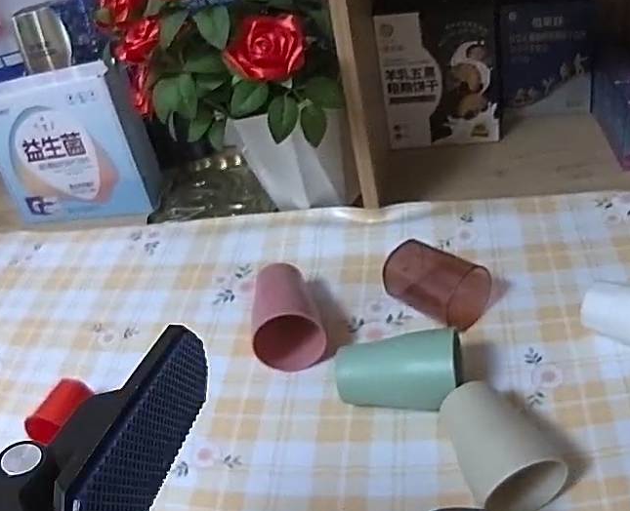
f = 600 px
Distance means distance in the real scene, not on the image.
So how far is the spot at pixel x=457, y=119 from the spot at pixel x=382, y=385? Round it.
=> Approximately 21 inches.
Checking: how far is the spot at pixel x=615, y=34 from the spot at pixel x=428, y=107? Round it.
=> That's roughly 14 inches.
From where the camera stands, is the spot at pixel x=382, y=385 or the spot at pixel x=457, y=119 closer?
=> The spot at pixel x=382, y=385 is closest.
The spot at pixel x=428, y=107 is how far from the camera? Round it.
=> Its depth is about 35 inches.
